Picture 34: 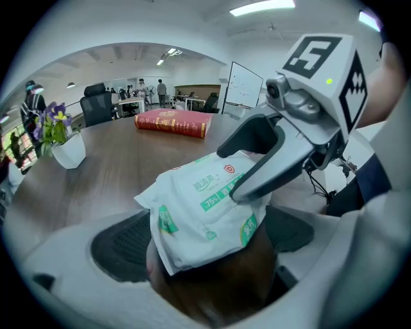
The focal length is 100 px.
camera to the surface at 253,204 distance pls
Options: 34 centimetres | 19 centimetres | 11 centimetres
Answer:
11 centimetres
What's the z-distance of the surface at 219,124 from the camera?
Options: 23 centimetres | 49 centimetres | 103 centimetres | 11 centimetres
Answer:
49 centimetres
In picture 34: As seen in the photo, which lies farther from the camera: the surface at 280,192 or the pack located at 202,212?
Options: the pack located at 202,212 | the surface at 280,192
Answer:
the surface at 280,192
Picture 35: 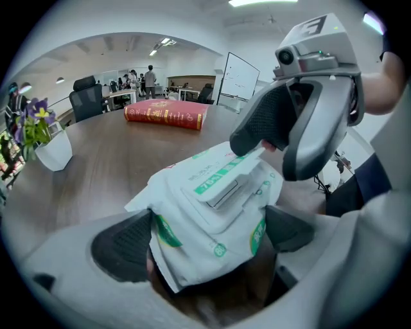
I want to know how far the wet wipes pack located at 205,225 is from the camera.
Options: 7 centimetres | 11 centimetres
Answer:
7 centimetres
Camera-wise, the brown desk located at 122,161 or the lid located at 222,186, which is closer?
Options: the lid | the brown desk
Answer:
the lid
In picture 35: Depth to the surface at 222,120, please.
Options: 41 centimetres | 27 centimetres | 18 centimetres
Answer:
41 centimetres
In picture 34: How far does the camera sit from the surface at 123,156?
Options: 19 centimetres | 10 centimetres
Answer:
19 centimetres
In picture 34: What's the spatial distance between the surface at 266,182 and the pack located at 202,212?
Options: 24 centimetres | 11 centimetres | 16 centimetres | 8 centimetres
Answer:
8 centimetres
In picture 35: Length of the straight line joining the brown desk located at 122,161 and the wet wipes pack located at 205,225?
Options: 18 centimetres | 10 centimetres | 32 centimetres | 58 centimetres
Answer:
18 centimetres
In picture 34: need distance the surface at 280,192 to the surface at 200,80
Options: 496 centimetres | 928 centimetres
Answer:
496 centimetres
